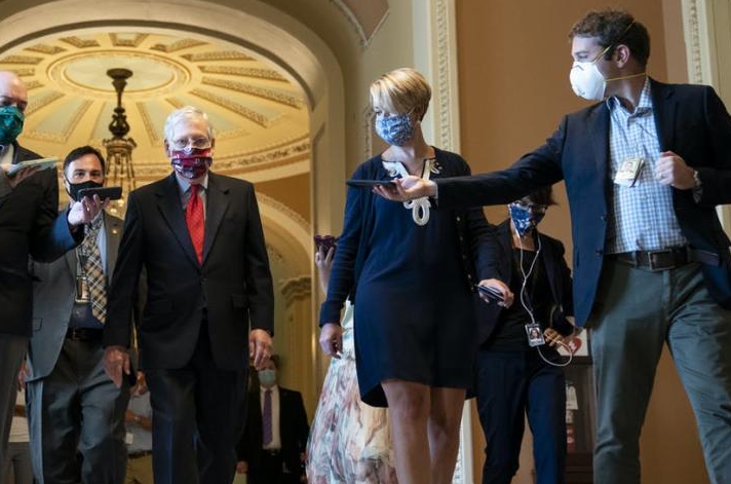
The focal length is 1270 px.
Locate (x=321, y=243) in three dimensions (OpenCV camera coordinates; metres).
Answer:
(-0.15, 0.00, 4.29)

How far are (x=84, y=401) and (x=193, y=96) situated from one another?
9.81 metres

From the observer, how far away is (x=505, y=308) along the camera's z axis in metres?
4.60

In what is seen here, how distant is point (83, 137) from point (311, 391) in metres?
4.07

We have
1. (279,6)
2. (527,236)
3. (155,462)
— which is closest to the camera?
(155,462)

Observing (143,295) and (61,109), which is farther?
(61,109)

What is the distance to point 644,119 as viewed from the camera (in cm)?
327

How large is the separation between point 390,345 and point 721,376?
830mm

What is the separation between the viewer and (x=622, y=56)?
327cm

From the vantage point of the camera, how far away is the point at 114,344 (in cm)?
379

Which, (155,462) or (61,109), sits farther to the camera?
(61,109)

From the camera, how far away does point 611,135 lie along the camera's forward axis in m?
3.33

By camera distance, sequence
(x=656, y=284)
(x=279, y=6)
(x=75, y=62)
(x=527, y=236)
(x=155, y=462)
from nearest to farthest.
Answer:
(x=656, y=284) < (x=155, y=462) < (x=527, y=236) < (x=279, y=6) < (x=75, y=62)

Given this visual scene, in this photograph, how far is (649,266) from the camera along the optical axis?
313 centimetres

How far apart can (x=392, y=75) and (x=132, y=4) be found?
5.79 metres

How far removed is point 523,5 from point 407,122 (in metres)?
3.20

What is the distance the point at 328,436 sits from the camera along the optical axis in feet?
17.0

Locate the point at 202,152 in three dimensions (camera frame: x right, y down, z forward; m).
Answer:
(-0.51, -0.28, 3.96)

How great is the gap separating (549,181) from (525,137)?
9.47 ft

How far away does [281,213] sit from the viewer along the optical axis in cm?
1506

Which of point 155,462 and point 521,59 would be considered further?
point 521,59

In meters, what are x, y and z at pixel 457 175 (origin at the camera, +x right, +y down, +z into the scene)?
(0.26, -0.19, 3.63)

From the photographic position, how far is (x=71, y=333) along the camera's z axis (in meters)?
4.33
